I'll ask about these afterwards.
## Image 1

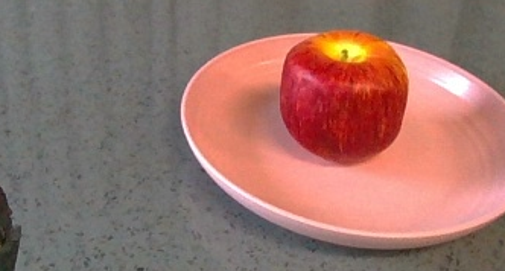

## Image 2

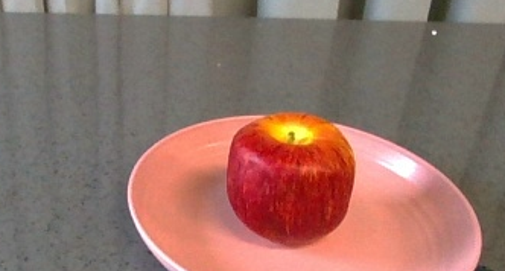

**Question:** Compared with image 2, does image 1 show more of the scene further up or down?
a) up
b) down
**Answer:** b

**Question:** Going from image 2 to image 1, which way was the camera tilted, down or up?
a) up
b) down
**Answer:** b

